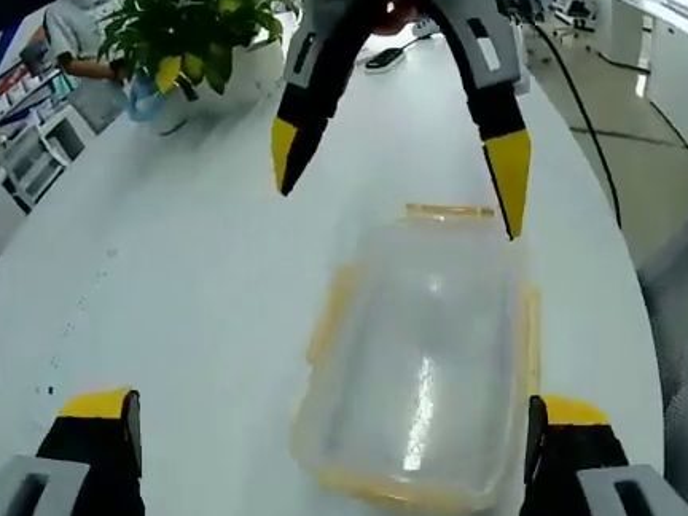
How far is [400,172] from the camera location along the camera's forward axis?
0.361 m

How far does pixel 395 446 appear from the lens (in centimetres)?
19.3

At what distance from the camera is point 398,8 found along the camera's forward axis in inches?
6.19

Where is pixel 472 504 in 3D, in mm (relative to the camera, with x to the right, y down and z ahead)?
(80, 154, 156)

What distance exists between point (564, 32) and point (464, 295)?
13.798 ft

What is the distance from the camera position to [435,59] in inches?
22.32

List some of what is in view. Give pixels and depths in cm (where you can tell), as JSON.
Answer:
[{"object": "clear plastic food container", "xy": [416, 365]}, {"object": "potted plant", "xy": [193, 23], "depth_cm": 40.4}, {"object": "white counter", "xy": [185, 261], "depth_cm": 34.3}]

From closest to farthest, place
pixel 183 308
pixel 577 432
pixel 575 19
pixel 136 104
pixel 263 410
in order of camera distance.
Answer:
pixel 577 432 → pixel 263 410 → pixel 183 308 → pixel 136 104 → pixel 575 19

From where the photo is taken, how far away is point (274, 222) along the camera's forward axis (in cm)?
35.1

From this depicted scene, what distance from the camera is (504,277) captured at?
253 millimetres

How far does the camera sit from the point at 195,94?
0.601m

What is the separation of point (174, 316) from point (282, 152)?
20.9 cm

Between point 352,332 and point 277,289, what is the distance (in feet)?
0.269

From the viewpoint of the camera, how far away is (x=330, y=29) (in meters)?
0.149

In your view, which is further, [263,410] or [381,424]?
[263,410]

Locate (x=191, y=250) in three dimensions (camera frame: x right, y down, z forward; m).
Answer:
(-0.171, -0.007, 0.353)

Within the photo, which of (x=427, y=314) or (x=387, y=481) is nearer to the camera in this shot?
(x=387, y=481)

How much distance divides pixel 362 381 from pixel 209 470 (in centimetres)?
13.5
